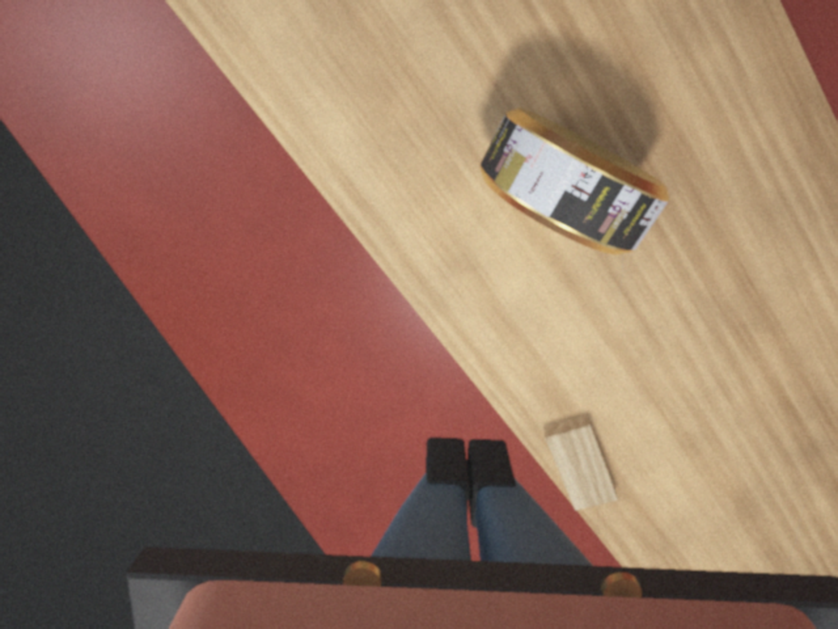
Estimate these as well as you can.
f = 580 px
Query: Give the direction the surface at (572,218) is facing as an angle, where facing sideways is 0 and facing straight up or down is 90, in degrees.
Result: 89°
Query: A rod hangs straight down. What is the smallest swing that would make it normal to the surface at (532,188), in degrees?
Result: 30°
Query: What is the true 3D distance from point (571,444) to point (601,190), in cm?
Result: 19.6 cm
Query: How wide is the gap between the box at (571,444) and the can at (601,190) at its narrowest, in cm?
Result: 13.1 cm
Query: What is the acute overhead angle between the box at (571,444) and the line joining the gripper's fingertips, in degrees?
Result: 65°
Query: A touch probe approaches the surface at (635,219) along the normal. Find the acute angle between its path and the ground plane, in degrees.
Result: 54°
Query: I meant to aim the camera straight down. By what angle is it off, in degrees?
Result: 26°
